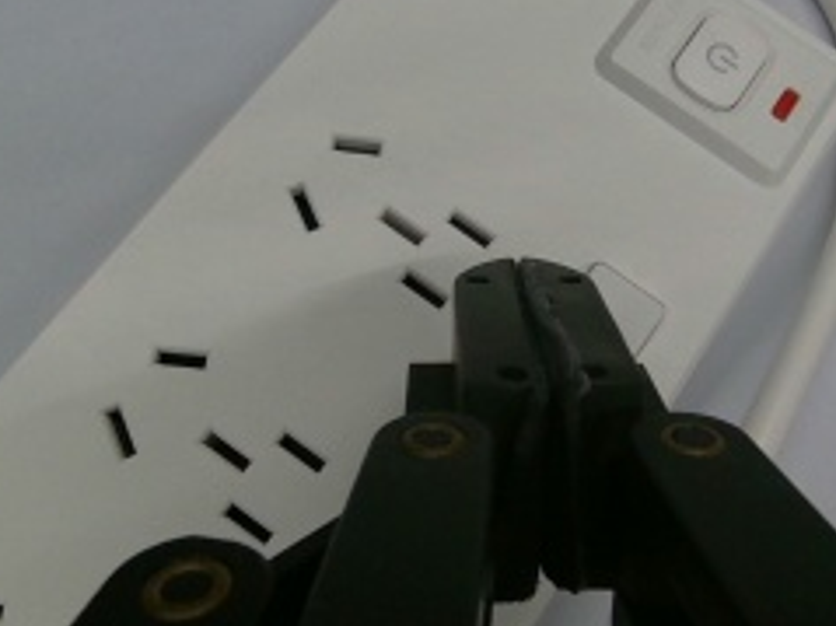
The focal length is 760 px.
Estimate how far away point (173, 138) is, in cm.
14.8
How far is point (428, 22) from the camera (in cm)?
13.2
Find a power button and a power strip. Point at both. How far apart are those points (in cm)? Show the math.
Power button: pixel (725, 54), depth ≈ 13.3 cm
Power strip: pixel (543, 99), depth ≈ 13.0 cm
Gap across the image ≈ 3.3 cm
Depth gap = 13.3 − 13.0 = 0.3 cm
Total distance = √(gap across the image² + depth gap²) = √(3.3² + 0.3²) = 3.3 cm
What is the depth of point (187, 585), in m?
0.060
